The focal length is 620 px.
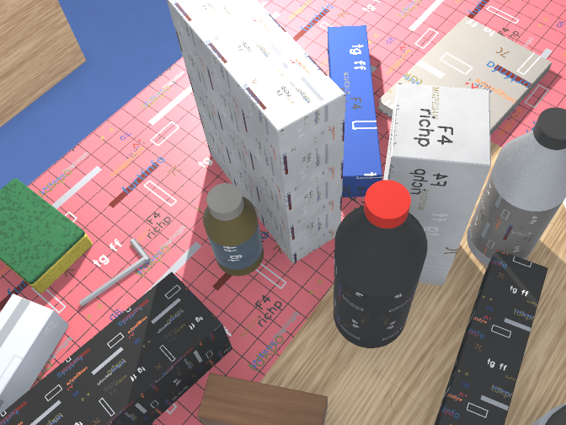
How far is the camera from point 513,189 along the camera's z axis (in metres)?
0.49

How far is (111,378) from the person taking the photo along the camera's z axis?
499mm

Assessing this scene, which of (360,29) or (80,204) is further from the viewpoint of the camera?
(360,29)

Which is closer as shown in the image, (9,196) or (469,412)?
(469,412)

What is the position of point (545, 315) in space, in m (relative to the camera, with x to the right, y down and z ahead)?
(0.245, 0.096, 0.570)

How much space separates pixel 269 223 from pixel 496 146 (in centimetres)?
26.6

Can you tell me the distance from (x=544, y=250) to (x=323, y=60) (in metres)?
0.34

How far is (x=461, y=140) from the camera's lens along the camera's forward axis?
1.403 feet

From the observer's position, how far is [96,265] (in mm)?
628

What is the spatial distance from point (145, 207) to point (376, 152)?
24.7cm

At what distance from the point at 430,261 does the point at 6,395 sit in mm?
383

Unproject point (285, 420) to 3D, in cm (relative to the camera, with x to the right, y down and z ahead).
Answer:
(0.2, 16.7, 50.2)

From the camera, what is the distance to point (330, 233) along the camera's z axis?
2.005 feet

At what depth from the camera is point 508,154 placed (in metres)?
0.49

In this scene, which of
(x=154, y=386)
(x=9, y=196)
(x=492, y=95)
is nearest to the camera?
(x=154, y=386)

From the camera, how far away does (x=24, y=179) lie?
5.788 feet

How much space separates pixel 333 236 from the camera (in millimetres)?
621
